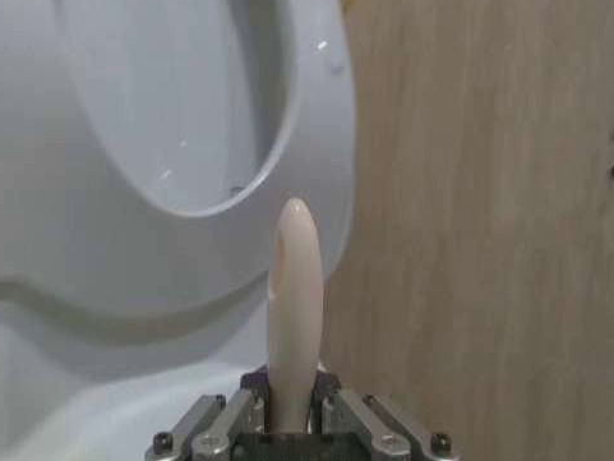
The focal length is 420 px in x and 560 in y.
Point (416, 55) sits 28.5 inches from the camera.
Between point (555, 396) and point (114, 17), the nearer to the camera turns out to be point (114, 17).
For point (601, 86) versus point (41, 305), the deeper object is point (601, 86).
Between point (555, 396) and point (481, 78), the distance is 14.3 inches.
